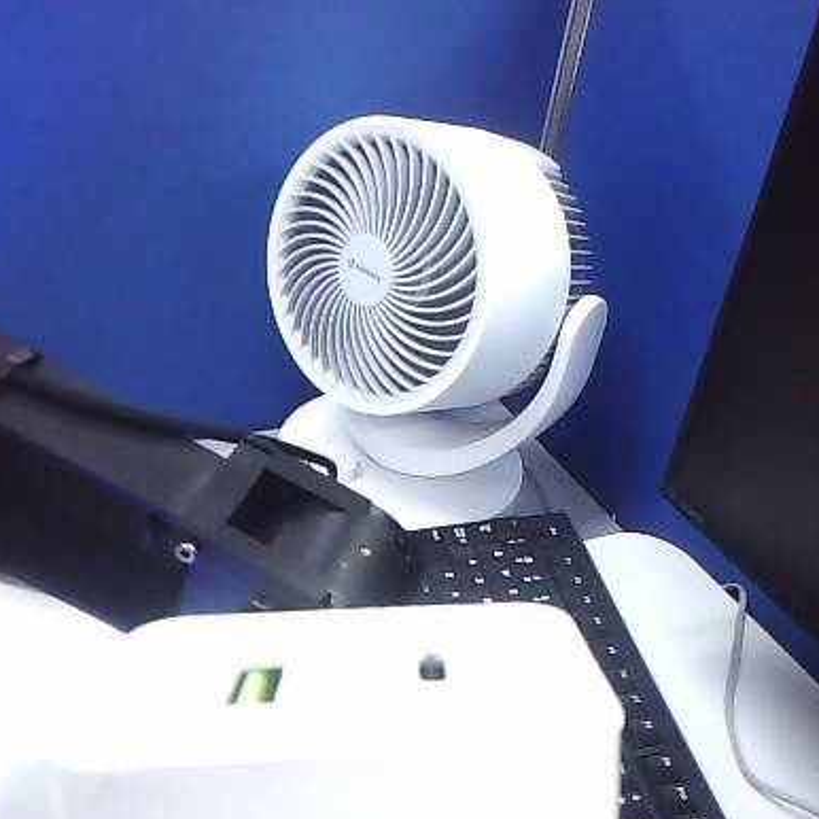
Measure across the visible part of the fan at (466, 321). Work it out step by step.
Physical size ≈ 23.4 cm
Endpoints: (276, 321), (603, 321)
Size in pixels = 603 - 276 = 327 px
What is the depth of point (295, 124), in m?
0.73
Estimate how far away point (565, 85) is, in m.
0.81
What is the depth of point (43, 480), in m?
0.24
